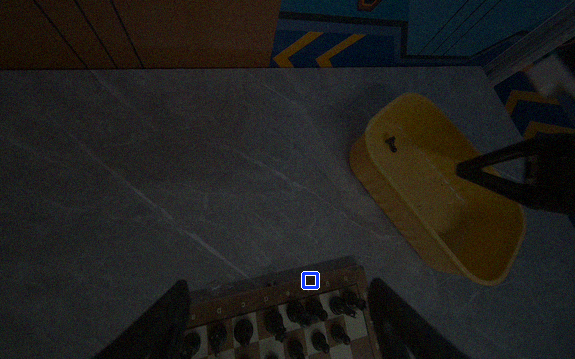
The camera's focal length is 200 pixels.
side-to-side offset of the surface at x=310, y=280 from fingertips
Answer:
right 3.9 cm
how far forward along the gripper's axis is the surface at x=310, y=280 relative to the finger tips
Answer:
10.3 cm
